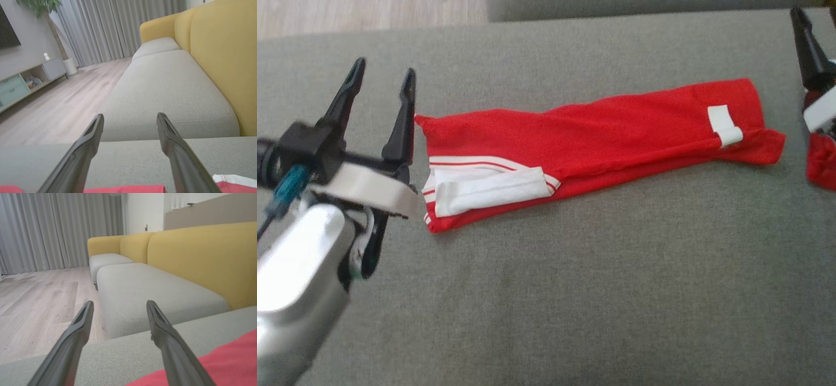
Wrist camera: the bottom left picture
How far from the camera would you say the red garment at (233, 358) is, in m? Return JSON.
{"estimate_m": 0.26}

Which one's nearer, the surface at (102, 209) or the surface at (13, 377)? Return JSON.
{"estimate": "surface at (13, 377)"}

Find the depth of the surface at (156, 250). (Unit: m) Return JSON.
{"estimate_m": 1.39}

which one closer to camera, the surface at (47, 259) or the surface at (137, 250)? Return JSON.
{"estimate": "surface at (137, 250)"}

